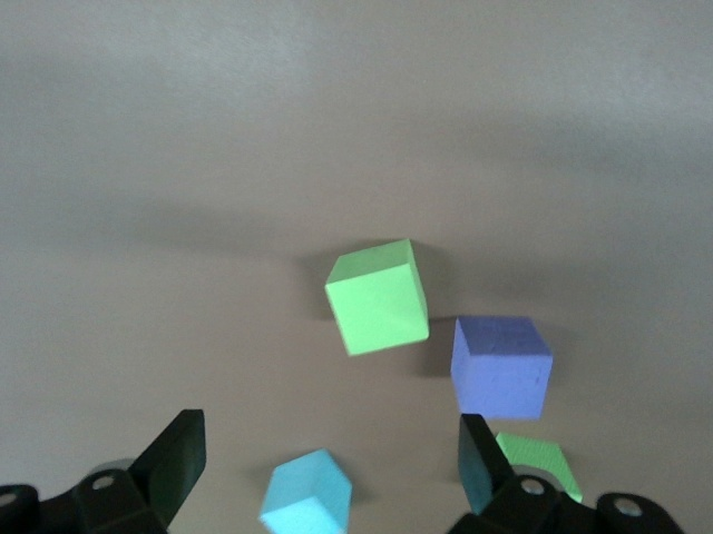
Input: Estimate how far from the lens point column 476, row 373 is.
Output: Along the camera's viewing axis, point column 476, row 373 is 32.8 centimetres out.
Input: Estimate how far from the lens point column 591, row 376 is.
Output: Along the camera's viewing axis, point column 591, row 376 is 39.1 centimetres out.
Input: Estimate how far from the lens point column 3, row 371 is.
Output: Along the camera's viewing axis, point column 3, row 371 is 43.2 centimetres out.
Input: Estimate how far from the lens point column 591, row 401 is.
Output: Along the camera's viewing axis, point column 591, row 401 is 40.1 centimetres out.
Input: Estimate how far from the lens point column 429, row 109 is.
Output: Along the camera's viewing axis, point column 429, row 109 is 31.2 centimetres out.
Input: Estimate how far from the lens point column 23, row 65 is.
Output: Along the camera's viewing axis, point column 23, row 65 is 31.7 centimetres out.
